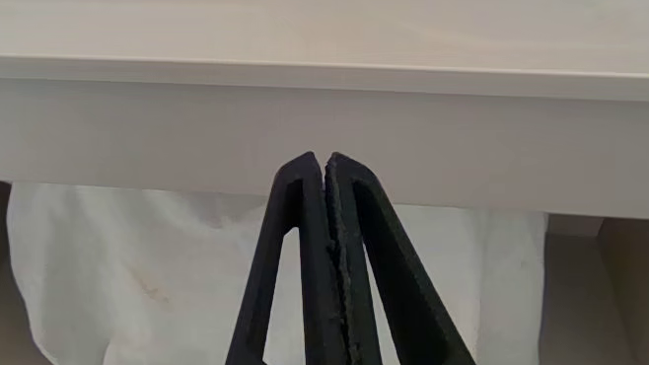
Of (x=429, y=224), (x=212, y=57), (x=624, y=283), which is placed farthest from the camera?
(x=624, y=283)

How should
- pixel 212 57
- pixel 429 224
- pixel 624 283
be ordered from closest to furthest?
pixel 212 57, pixel 429 224, pixel 624 283

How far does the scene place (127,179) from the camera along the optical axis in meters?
0.390

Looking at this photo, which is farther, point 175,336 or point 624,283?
point 624,283

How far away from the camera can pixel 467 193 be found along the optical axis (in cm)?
38.2

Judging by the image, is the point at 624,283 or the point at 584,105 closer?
the point at 584,105

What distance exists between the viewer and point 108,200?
551 millimetres

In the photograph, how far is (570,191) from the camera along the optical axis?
14.88 inches

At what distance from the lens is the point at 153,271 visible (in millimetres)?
597

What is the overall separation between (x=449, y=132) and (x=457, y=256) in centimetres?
22.1

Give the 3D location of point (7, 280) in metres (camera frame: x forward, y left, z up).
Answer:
(0.810, 0.421, -0.130)

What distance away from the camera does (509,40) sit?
0.336 metres

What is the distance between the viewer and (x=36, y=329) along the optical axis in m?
0.648

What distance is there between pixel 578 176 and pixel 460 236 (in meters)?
0.175

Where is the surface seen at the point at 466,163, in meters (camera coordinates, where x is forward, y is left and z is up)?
(0.363, -0.077, 0.010)

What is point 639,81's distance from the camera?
1.041 ft

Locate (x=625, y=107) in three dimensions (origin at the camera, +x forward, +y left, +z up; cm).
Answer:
(33.1, -14.7, 3.7)

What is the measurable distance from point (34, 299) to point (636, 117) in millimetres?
557

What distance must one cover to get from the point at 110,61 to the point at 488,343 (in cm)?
46.4

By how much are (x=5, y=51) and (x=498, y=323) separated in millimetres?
488

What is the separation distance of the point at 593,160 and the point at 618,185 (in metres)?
0.028

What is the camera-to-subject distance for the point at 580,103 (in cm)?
33.0

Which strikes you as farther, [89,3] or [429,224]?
[429,224]
